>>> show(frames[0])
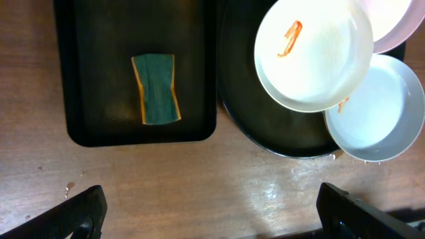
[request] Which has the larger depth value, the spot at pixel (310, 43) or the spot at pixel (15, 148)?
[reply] The spot at pixel (310, 43) lies farther out.
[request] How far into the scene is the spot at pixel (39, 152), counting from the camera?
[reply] Depth: 286 mm.
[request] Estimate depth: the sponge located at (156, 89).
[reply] Maybe 283 mm.
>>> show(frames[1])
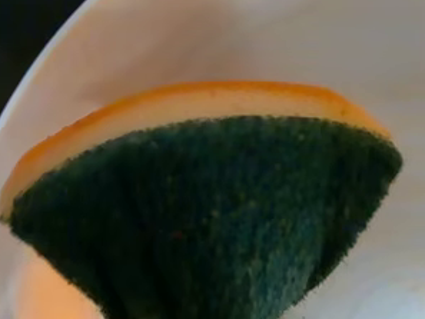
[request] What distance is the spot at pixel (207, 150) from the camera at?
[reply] It's roughly 66 mm from the lens.
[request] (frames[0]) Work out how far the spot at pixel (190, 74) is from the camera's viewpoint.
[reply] It's roughly 318 mm from the lens.
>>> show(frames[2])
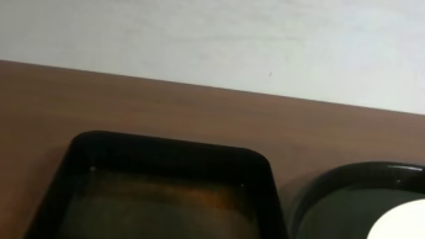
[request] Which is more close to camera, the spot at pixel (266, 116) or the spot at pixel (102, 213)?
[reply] Going with the spot at pixel (102, 213).
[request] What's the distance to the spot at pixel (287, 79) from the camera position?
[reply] Estimated at 634 mm.
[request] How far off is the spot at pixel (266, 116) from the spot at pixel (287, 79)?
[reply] Around 94 mm, point to point.
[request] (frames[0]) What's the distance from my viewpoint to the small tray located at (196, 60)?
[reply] 317 mm or so.
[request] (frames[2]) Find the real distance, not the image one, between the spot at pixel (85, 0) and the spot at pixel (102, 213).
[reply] About 344 mm.
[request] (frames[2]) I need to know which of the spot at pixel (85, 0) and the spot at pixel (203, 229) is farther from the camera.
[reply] The spot at pixel (85, 0) is the more distant one.
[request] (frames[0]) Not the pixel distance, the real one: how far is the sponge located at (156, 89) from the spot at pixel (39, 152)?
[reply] Just about 180 mm.
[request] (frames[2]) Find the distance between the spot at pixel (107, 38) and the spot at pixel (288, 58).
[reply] ~273 mm
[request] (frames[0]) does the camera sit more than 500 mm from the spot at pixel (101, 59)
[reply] no
